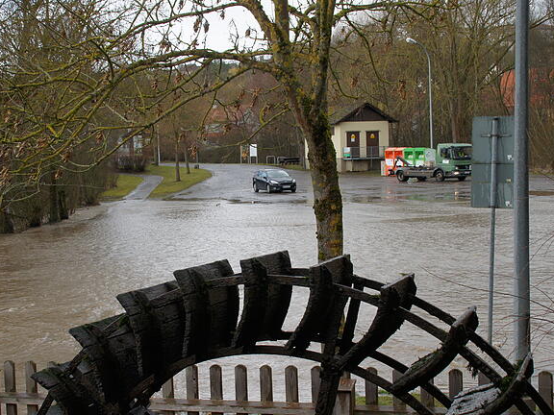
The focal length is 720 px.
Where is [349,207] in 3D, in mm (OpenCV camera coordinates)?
(3119, -21, 31219)

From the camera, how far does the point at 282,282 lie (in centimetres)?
442

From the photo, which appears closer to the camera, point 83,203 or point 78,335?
point 78,335

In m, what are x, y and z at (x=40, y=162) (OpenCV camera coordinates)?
(-2.51, -0.48, 7.64)

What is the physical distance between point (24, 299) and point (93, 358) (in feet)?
39.1

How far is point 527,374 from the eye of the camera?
3.88 metres

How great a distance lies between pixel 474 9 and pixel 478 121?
3823 centimetres

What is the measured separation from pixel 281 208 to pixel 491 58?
77.1ft

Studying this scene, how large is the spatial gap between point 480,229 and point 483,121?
14.8 m

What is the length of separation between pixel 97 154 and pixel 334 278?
24.4m

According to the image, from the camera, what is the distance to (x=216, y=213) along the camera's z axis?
104 feet

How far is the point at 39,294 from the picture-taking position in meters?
15.6

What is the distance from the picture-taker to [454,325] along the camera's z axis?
3.99 meters

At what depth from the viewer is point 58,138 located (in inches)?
287

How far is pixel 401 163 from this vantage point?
48.8 m

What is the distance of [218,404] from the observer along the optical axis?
5.74m

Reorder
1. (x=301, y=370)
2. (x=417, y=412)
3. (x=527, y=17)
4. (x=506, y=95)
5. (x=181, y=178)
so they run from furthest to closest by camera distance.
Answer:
(x=181, y=178)
(x=506, y=95)
(x=301, y=370)
(x=527, y=17)
(x=417, y=412)

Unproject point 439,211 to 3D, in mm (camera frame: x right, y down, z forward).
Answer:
(6174, 165, 27768)

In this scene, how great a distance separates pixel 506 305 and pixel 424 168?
1346 inches

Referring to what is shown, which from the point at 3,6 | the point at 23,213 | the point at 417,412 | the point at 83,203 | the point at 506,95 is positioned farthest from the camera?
the point at 506,95

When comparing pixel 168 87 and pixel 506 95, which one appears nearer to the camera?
pixel 168 87

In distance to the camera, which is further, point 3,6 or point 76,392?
point 3,6

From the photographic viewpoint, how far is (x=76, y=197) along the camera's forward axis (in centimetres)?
3562
